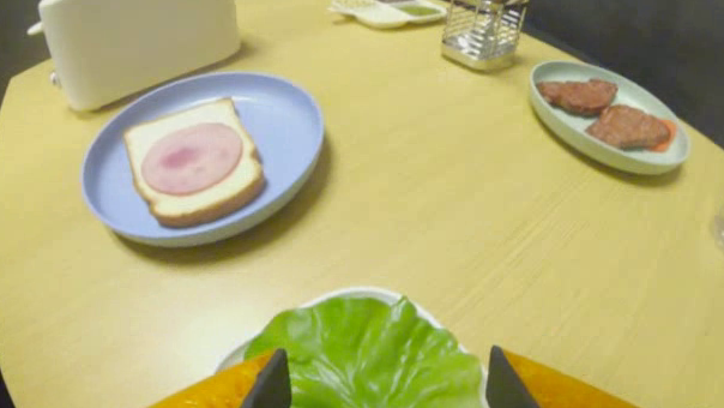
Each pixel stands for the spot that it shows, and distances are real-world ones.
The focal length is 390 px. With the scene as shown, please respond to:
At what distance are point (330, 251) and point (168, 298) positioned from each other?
4.56 inches

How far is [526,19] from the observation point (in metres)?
0.657

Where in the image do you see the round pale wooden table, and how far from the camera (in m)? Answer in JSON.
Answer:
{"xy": [460, 228], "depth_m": 0.276}

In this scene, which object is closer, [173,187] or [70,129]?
[173,187]

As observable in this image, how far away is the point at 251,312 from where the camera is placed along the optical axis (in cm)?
22.7

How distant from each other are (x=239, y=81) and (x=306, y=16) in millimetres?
291

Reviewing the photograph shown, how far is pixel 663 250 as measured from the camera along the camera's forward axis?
263 millimetres

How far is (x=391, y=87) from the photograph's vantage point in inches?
15.90

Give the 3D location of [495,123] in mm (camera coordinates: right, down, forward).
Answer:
(132, -93, 368)

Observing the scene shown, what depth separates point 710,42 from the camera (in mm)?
374

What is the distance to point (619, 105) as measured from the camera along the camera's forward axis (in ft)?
1.211

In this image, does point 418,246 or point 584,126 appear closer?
point 418,246

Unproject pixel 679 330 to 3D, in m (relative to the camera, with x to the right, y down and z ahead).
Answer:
(0.237, 0.111, 0.211)

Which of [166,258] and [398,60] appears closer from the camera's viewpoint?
[166,258]

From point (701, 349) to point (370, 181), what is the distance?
1.024 ft

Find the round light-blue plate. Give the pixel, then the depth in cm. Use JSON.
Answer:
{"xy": [278, 121], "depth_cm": 33.2}

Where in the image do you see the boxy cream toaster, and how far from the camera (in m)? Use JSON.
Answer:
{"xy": [139, 25], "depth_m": 0.312}

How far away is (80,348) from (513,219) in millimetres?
333

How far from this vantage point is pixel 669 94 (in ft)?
1.612

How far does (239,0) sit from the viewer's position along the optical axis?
2.064ft
